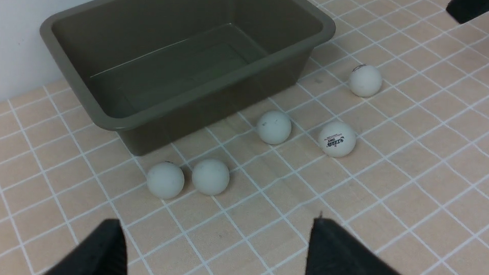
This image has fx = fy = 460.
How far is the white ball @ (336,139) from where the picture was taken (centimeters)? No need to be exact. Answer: 50 cm
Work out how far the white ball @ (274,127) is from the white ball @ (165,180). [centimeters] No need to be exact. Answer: 14 cm
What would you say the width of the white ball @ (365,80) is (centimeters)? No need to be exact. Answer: 4 cm
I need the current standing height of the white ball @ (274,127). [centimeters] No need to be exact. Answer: 4 cm
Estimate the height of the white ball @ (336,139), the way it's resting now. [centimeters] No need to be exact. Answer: 4 cm
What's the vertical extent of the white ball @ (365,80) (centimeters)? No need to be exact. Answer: 4 cm
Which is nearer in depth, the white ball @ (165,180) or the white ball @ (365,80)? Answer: the white ball @ (165,180)
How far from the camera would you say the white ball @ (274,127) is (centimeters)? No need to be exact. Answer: 51 cm
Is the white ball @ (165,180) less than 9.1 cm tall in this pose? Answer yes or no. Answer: yes
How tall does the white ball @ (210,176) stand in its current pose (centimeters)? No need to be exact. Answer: 4 cm
